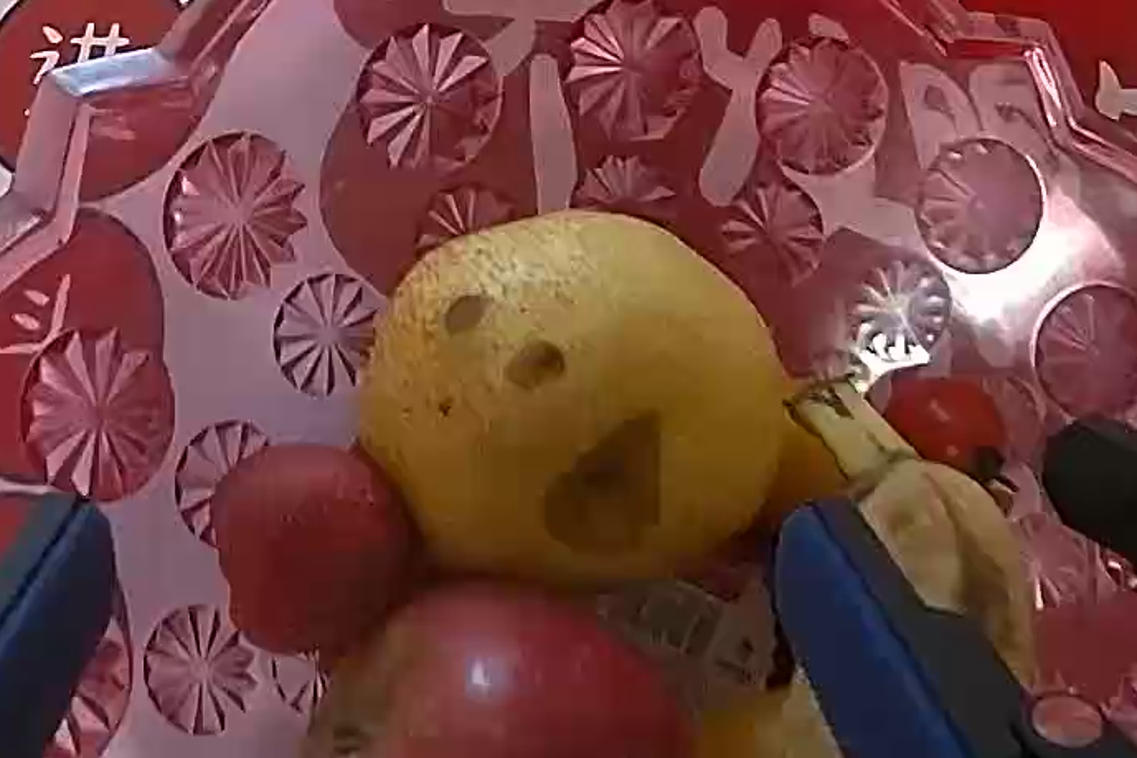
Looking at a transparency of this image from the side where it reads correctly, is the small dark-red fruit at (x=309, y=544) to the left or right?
Left
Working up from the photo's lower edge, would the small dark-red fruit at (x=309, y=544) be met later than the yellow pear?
No
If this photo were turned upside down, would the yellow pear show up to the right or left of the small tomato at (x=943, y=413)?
Right
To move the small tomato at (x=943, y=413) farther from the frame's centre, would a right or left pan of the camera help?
Left
